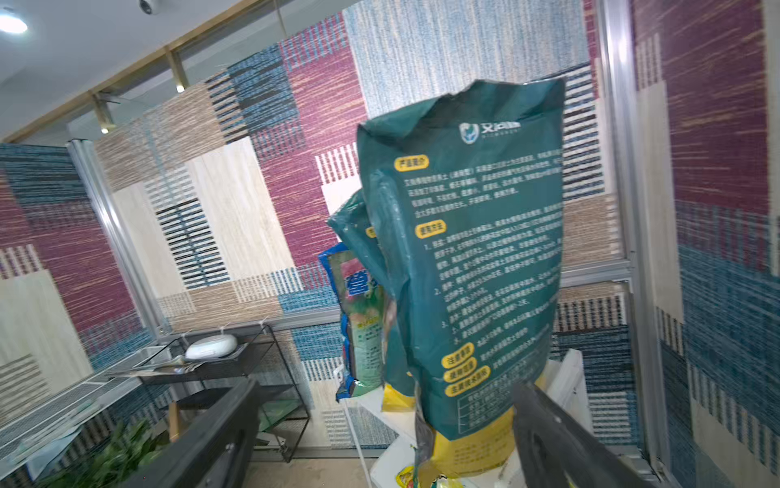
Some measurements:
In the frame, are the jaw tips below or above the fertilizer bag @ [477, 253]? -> below
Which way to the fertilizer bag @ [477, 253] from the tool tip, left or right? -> right
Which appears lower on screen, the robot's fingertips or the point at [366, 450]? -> the point at [366, 450]
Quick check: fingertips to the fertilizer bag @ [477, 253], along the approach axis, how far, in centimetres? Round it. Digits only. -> 13
